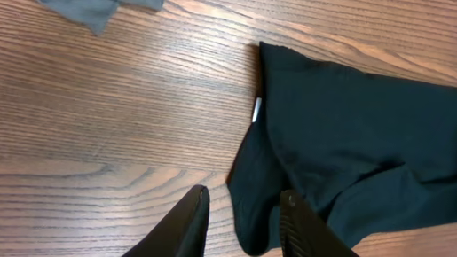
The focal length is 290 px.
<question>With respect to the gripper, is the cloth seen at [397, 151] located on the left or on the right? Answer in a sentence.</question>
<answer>Relative to the end effector, the cloth seen at [397, 151] falls on the right.</answer>
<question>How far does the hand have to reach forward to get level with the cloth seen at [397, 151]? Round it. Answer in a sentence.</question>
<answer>Depth-wise, along the approach, the cloth seen at [397, 151] lies in front of the fingers by 22 centimetres.</answer>
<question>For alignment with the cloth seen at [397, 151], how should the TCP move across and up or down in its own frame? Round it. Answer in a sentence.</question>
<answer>The sideways and vertical offset from the gripper's axis to the cloth seen at [397, 151] is 19 centimetres to the right and 14 centimetres down.</answer>
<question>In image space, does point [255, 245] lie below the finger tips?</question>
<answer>Yes.</answer>
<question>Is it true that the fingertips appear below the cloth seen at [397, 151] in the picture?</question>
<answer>Yes.</answer>
